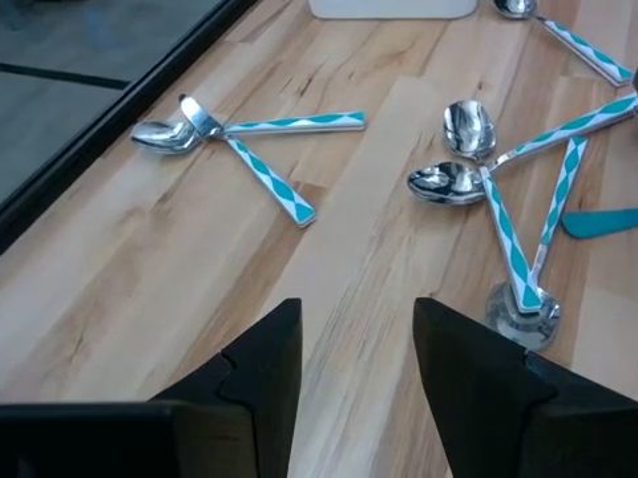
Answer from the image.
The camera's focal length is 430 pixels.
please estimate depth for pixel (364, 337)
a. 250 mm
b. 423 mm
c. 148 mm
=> a
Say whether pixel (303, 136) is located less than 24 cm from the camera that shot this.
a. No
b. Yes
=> a
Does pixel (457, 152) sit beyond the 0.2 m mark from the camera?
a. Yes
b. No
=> a
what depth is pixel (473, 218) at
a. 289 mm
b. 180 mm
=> a
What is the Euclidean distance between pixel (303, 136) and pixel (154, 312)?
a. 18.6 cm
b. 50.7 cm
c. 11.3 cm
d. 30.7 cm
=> a
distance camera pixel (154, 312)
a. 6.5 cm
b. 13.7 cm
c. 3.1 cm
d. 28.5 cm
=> d
